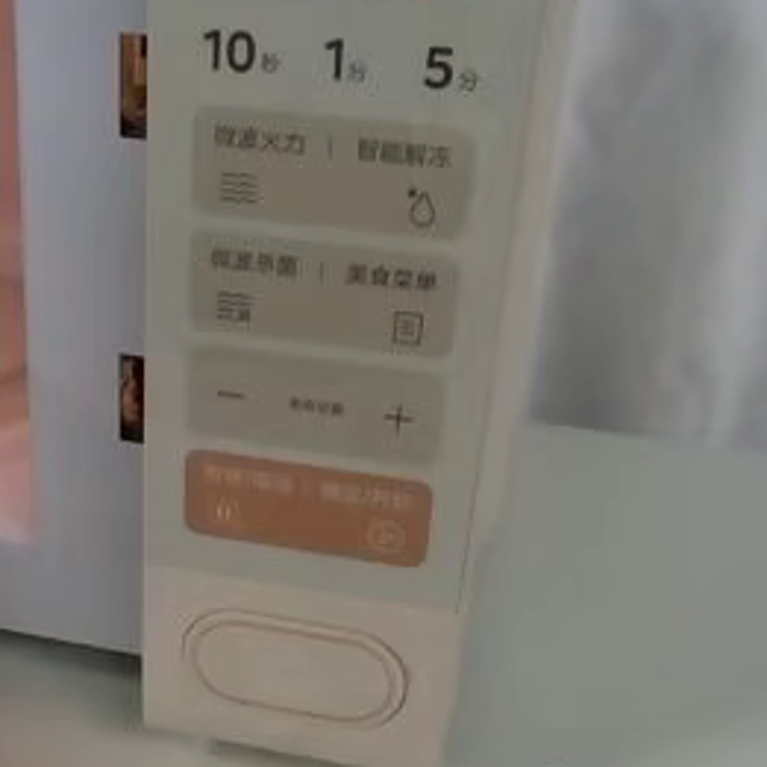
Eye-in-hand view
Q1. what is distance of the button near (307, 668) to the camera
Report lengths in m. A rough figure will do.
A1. 0.29 m

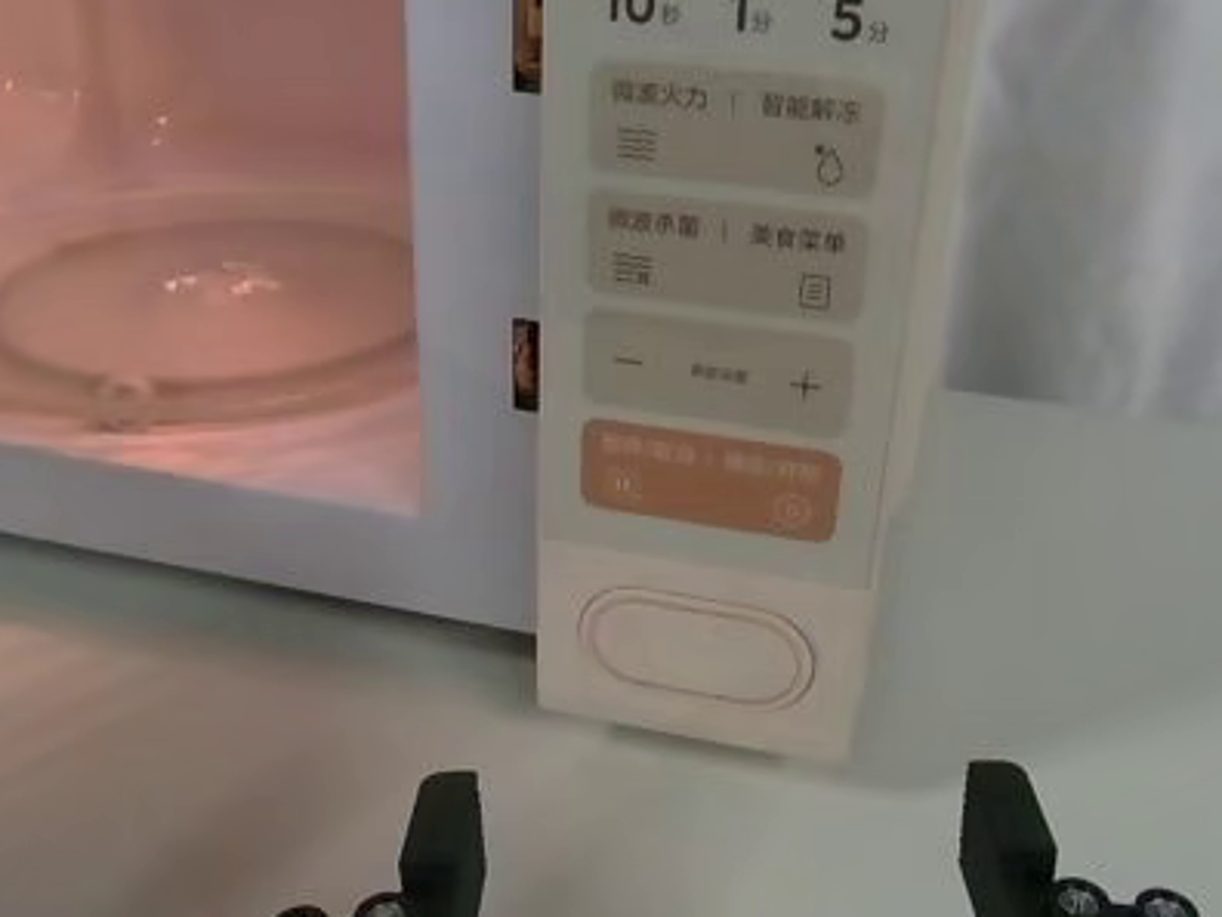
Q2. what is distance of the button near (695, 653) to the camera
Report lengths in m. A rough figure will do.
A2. 0.29 m

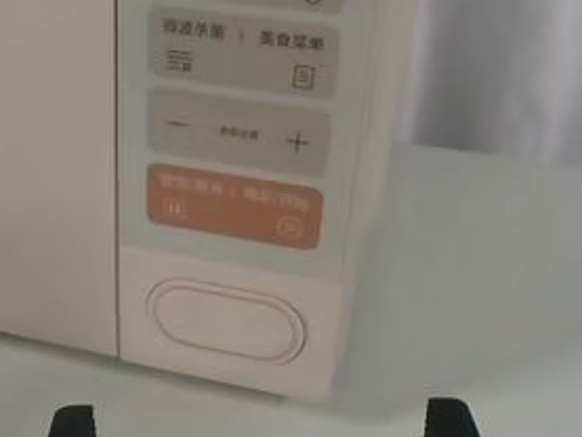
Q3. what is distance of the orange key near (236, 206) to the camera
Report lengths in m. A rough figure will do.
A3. 0.27 m

